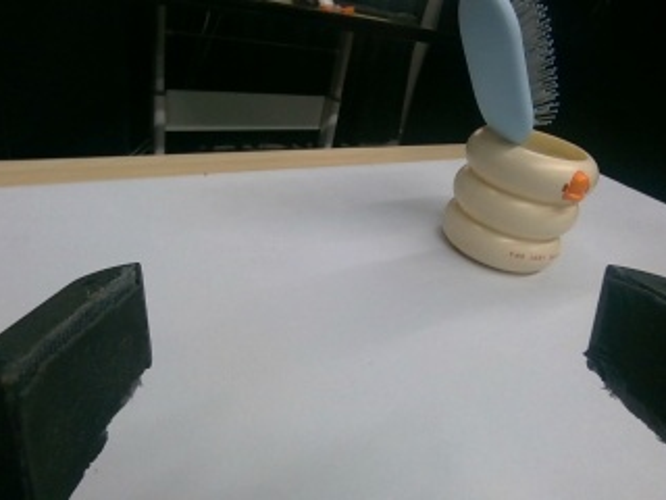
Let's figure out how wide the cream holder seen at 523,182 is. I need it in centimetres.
about 9.5 cm

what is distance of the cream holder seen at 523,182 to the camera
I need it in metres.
about 0.331 m

